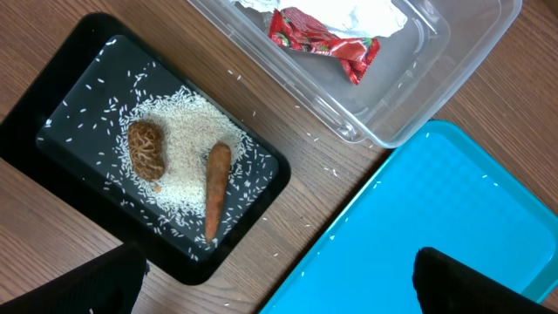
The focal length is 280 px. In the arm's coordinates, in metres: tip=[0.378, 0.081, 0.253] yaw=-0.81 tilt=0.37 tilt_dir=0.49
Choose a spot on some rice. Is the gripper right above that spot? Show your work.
Rice: pixel (194, 126)
Where the gripper would land: (257, 164)
Gap right in the picture: about -0.074 m
Gap up in the picture: about 0.046 m
Picture right, in the arm's axes = (cos(yaw), sin(yaw)) = (cos(-0.81), sin(-0.81)) = (0.689, -0.724)
Picture up, in the arm's axes = (-sin(yaw), cos(yaw)) = (0.724, 0.689)
Move = gap right * picture right + gap up * picture up = -0.074 * (0.689, -0.724) + 0.046 * (0.724, 0.689) = (-0.018, 0.085) m
Target = tip + move = (0.378, 0.081) + (-0.018, 0.085) = (0.360, 0.166) m
Length of the move = sqrt((-0.018)^2 + 0.085^2) = 0.087 m
Lined up (within 0.02 m)? 0.087 >= 0.02, so no
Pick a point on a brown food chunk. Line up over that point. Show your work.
Brown food chunk: pixel (144, 132)
Where the gripper would land: (257, 164)
Gap right in the picture: about -0.125 m
Gap up in the picture: about 0.039 m
Picture right, in the arm's axes = (cos(yaw), sin(yaw)) = (cos(-0.81), sin(-0.81)) = (0.689, -0.724)
Picture up, in the arm's axes = (-sin(yaw), cos(yaw)) = (0.724, 0.689)
Move = gap right * picture right + gap up * picture up = -0.125 * (0.689, -0.724) + 0.039 * (0.724, 0.689) = (-0.058, 0.117) m
Target = tip + move = (0.378, 0.081) + (-0.058, 0.117) = (0.320, 0.198) m
Length of the move = sqrt((-0.058)^2 + 0.117^2) = 0.131 m
Lined up already (within 0.02 m)? 0.131 >= 0.02, so no
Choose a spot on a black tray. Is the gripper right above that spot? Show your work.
Black tray: pixel (57, 164)
Where the gripper would land: (257, 164)
Gap right in the picture: about -0.234 m
Gap up in the picture: about 0.001 m
Picture right, in the arm's axes = (cos(yaw), sin(yaw)) = (cos(-0.81), sin(-0.81)) = (0.689, -0.724)
Picture up, in the arm's axes = (-sin(yaw), cos(yaw)) = (0.724, 0.689)
Move = gap right * picture right + gap up * picture up = -0.234 * (0.689, -0.724) + 0.001 * (0.724, 0.689) = (-0.161, 0.170) m
Target = tip + move = (0.378, 0.081) + (-0.161, 0.170) = (0.217, 0.251) m
Length of the move = sqrt((-0.161)^2 + 0.170^2) = 0.234 m
Lined up (within 0.02 m)? 0.234 >= 0.02, so no
